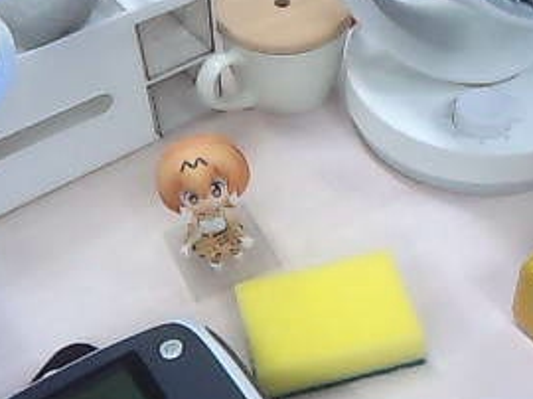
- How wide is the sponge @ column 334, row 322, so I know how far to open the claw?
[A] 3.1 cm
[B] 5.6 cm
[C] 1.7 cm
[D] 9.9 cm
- [D] 9.9 cm
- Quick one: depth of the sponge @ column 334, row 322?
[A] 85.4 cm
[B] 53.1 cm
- [B] 53.1 cm
